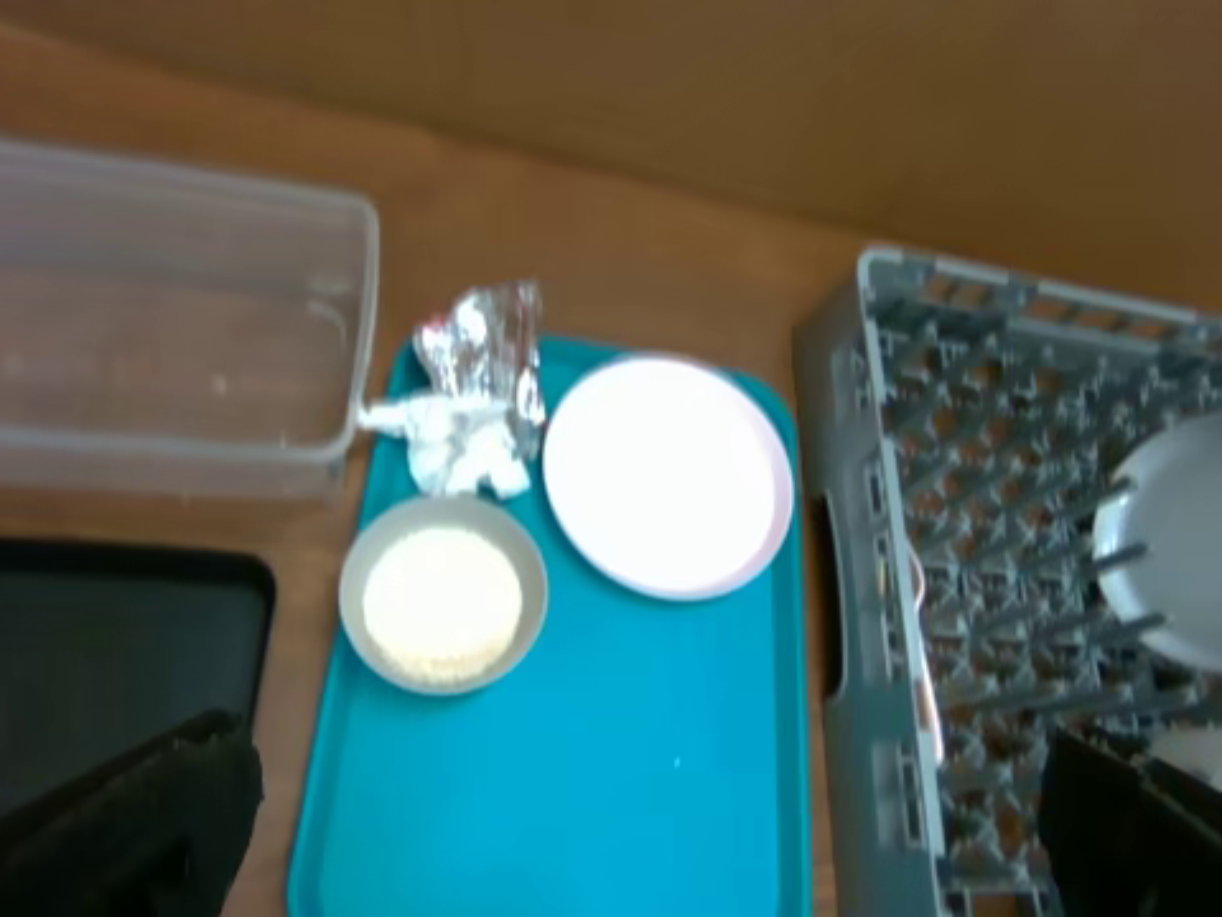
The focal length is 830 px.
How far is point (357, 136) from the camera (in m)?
0.672
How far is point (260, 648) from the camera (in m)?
0.487
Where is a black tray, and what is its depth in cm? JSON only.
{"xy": [34, 650], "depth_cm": 45.5}
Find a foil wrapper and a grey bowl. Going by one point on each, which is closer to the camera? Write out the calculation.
Foil wrapper: at (472, 342), depth ≈ 57.2 cm
Grey bowl: at (421, 513), depth ≈ 51.4 cm
Compare the depths: 51.4 < 57.2
Answer: grey bowl
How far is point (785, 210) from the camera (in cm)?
76.5
